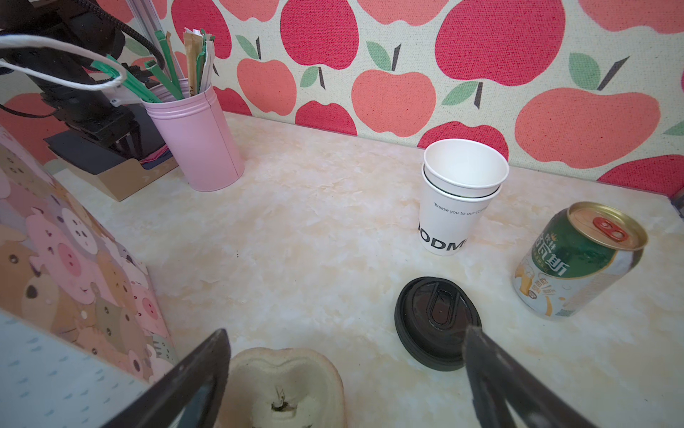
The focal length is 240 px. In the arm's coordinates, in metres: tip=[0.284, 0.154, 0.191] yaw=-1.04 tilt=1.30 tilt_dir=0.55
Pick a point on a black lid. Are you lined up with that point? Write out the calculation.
Black lid: at (435, 311)
Where the gripper would land if lowered straight down: (350, 405)
Offset right in the picture ≈ 0.091 m
Offset up in the picture ≈ 0.081 m
Picture right, in the arm's axes = (cos(yaw), sin(yaw)) = (cos(-1.04), sin(-1.04)) = (0.506, -0.862)
Picture up, in the arm's axes = (-sin(yaw), cos(yaw)) = (0.862, 0.506)
Move = offset right × picture right + offset up × picture up = 0.091 × (0.506, -0.862) + 0.081 × (0.862, 0.506) = (0.116, -0.037) m
Goal = tip + move = (0.284, 0.154) + (0.116, -0.037) = (0.400, 0.117) m
Distance to move = √(0.116² + (-0.037)²) = 0.122 m
Lined up (within 0.02 m)? 0.122 ≥ 0.02, so no
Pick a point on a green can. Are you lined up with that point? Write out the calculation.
Green can: at (587, 248)
Where the gripper would land if lowered straight down: (350, 405)
Offset right in the picture ≈ 0.207 m
Offset up in the picture ≈ 0.092 m
Picture right, in the arm's axes = (cos(yaw), sin(yaw)) = (cos(-1.04), sin(-1.04)) = (0.506, -0.862)
Picture up, in the arm's axes = (-sin(yaw), cos(yaw)) = (0.862, 0.506)
Move = offset right × picture right + offset up × picture up = 0.207 × (0.506, -0.862) + 0.092 × (0.862, 0.506) = (0.184, -0.132) m
Goal = tip + move = (0.284, 0.154) + (0.184, -0.132) = (0.468, 0.022) m
Distance to move = √(0.184² + (-0.132)²) = 0.226 m
Lined up (within 0.02 m)? 0.226 ≥ 0.02, so no
